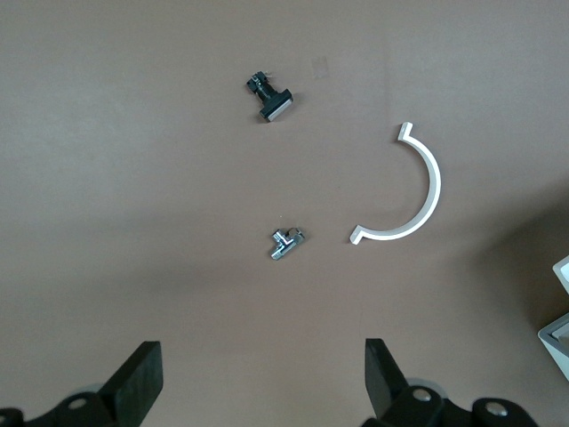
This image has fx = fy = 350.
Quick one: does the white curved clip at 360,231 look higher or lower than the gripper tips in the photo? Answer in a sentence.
The white curved clip at 360,231 is higher in the photo.
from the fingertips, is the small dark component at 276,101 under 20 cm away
No
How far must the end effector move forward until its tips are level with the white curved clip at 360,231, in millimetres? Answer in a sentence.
The forward distance from the fingertips along the tool axis to the white curved clip at 360,231 is 361 mm.
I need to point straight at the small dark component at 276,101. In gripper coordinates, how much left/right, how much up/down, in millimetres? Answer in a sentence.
To center the small dark component at 276,101 on the tool axis, the gripper moves 6 mm to the left and 192 mm up.
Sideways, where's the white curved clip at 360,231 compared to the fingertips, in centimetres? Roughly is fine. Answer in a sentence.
The horizontal offset in the image from the tool tip to the white curved clip at 360,231 is 12 cm to the right.
